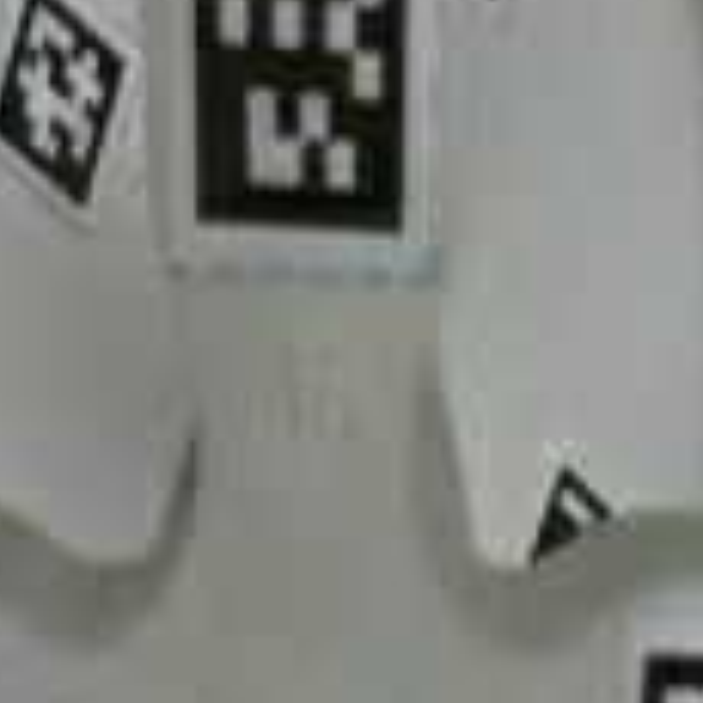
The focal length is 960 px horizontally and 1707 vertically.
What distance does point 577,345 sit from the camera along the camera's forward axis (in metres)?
0.211

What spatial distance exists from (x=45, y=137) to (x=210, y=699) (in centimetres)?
12.5

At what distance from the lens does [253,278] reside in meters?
0.094

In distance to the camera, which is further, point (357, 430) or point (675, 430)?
point (675, 430)

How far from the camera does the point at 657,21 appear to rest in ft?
0.660

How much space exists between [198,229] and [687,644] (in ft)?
0.184

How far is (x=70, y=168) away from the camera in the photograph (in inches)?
8.17

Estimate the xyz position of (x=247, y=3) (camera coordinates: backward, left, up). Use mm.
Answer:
(-90, 10, 18)

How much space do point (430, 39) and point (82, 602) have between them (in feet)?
0.157

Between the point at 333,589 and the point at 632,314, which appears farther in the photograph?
the point at 632,314

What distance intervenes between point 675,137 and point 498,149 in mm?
39

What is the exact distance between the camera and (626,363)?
212 mm

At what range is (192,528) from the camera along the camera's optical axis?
9.8 cm

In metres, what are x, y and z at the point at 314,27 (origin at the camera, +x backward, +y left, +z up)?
(-0.091, 0.003, 0.017)

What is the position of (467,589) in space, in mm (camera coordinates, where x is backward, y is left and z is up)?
(-101, -12, -14)

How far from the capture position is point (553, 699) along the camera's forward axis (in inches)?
3.98

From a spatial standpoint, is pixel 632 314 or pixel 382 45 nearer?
pixel 382 45

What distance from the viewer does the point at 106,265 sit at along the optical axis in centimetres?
21.0

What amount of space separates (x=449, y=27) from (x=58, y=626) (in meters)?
0.051

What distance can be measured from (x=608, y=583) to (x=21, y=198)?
0.146 metres

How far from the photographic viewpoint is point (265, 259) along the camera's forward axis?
0.309ft
